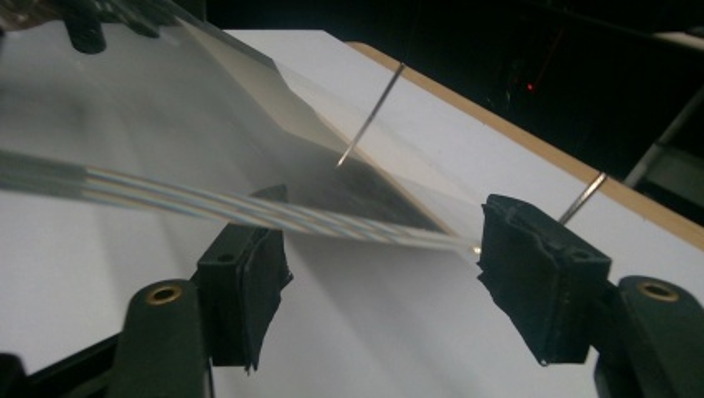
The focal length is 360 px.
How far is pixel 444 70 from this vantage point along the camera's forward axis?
5.256 ft

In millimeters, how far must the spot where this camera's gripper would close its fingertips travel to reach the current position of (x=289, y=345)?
104

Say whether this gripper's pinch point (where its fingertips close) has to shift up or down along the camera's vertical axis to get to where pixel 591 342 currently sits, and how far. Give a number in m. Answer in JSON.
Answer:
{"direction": "down", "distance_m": 0.019}

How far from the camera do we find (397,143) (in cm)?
37.5

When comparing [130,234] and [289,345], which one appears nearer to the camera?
[289,345]

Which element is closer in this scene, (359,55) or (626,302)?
(626,302)

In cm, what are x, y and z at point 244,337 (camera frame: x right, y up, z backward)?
(-2.0, -2.7, -6.9)

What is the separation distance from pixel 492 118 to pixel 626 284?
51.7 centimetres

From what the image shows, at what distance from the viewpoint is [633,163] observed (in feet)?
5.298

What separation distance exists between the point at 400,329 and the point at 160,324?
0.165 m

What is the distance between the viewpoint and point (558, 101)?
1711 mm

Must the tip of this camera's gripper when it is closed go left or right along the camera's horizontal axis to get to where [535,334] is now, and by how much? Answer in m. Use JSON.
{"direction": "right", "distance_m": 0.030}

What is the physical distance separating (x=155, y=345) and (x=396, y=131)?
0.363 meters

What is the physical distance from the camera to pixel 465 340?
205 millimetres

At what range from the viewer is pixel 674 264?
0.298m

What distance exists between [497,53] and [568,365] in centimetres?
157.7

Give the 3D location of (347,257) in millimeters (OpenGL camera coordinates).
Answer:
(-2, -38, -237)

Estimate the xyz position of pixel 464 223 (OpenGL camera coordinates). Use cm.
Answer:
(9.1, -1.8, -28.8)

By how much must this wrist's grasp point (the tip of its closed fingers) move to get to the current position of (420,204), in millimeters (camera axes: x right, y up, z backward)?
(49, 4, -184)

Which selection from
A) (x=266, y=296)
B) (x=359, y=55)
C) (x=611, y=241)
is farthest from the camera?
(x=359, y=55)

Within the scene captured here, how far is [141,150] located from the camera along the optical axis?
0.281 metres

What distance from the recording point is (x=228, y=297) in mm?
68

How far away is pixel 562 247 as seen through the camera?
71mm

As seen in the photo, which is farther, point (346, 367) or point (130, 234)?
point (130, 234)

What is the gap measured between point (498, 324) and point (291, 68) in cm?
40.7

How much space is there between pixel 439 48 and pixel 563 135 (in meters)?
0.721

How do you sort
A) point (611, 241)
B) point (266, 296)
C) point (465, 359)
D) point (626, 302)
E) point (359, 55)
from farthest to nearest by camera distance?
point (359, 55) → point (611, 241) → point (465, 359) → point (266, 296) → point (626, 302)
